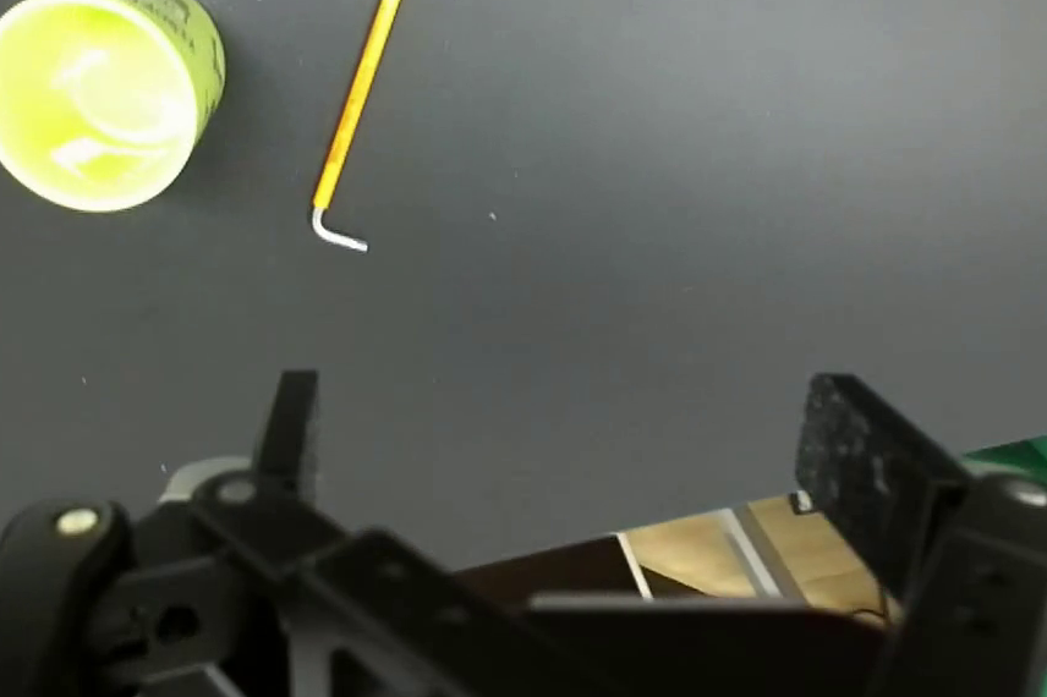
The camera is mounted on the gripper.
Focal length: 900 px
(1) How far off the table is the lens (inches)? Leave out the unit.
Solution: 18.0
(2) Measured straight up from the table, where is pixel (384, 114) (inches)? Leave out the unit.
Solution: 0.0
